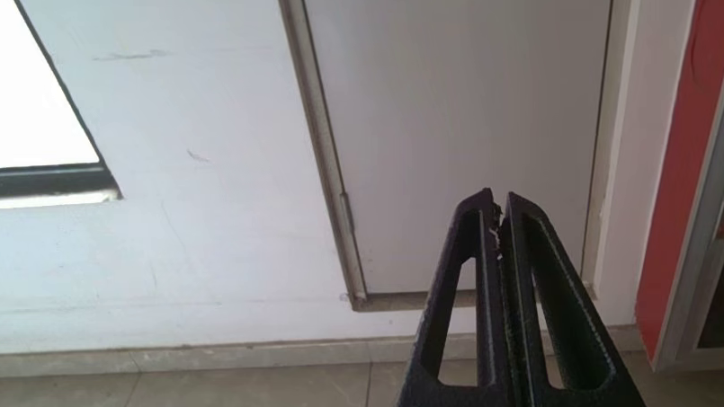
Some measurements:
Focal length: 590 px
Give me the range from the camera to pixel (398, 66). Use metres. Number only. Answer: 1.036
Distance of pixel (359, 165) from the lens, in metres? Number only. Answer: 1.174
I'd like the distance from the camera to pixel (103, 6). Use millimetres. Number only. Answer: 1015
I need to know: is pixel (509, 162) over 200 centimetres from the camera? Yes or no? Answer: No.
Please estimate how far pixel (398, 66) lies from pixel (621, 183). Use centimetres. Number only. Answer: 48.1
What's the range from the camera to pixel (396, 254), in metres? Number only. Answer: 1.309
